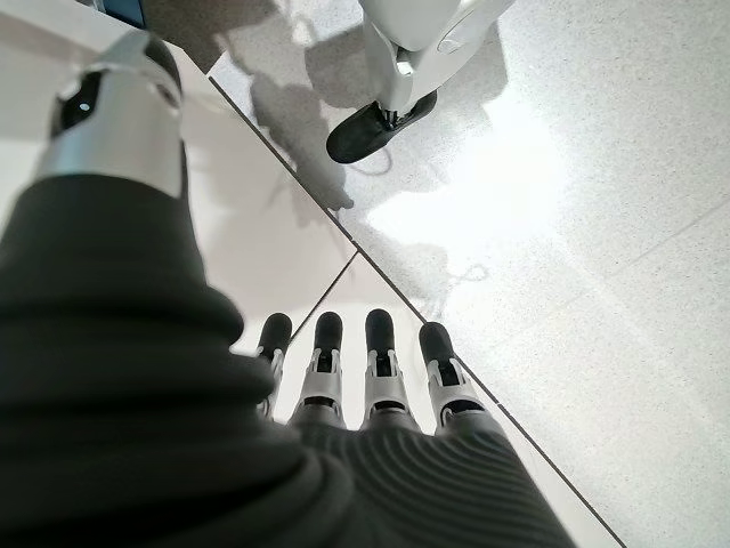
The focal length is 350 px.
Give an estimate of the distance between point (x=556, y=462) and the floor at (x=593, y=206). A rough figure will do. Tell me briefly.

I get 482 millimeters.

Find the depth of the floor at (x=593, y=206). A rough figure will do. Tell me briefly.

The camera is 574 millimeters from the floor at (x=593, y=206).

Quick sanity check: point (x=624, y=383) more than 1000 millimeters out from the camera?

No

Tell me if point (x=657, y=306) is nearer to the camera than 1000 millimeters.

Yes

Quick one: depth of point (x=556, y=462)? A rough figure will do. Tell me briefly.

That's 691 millimeters.

